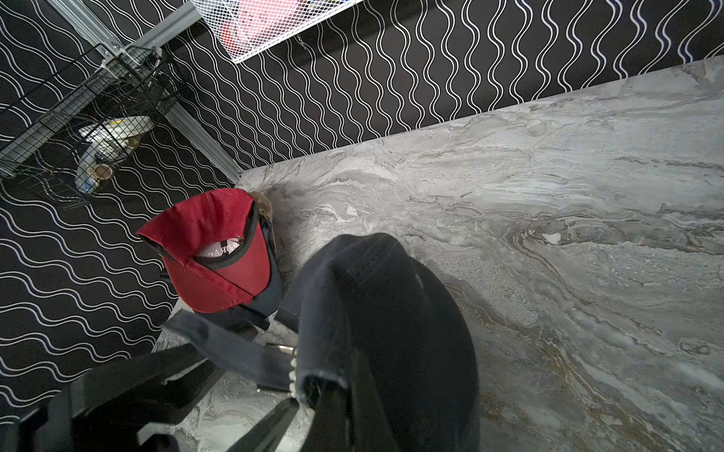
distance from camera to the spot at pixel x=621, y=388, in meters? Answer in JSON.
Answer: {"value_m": 0.272}
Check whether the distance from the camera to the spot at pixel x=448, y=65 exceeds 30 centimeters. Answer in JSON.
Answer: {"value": true}
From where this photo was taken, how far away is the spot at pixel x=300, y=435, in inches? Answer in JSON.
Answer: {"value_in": 14.6}
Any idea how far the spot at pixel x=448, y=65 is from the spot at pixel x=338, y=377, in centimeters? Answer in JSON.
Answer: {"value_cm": 61.6}
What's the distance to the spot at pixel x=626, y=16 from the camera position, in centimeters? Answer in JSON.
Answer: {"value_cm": 42.8}
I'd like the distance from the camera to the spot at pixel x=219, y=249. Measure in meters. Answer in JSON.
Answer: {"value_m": 0.522}
